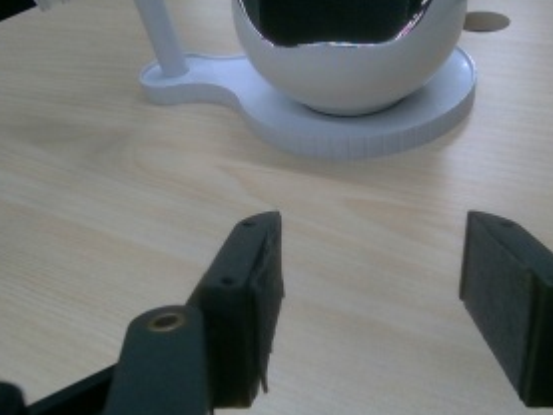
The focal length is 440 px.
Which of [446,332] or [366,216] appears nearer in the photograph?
[446,332]

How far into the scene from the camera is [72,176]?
0.300m

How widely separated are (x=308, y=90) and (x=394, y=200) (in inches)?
3.06

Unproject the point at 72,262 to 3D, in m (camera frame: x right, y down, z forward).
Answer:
(-0.104, 0.029, 0.239)

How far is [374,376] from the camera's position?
0.158m

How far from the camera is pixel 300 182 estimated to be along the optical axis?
24.9 centimetres

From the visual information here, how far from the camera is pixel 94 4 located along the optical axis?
1.899 ft

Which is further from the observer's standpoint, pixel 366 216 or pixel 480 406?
pixel 366 216

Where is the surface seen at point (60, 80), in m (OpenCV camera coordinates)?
(-0.193, -0.115, 0.423)

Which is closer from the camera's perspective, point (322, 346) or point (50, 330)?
point (322, 346)

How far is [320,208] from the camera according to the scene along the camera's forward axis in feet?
0.755

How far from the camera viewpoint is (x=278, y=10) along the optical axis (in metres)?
0.223

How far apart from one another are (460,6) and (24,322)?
25.7 centimetres

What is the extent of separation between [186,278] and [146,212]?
0.061m

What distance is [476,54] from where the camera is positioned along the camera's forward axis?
321mm

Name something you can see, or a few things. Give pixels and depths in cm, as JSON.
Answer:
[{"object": "white stand", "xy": [360, 122], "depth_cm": 25.6}, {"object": "round bowl", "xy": [350, 70], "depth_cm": 21.9}]

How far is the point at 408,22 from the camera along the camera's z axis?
0.668ft

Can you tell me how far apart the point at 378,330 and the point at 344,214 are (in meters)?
0.070
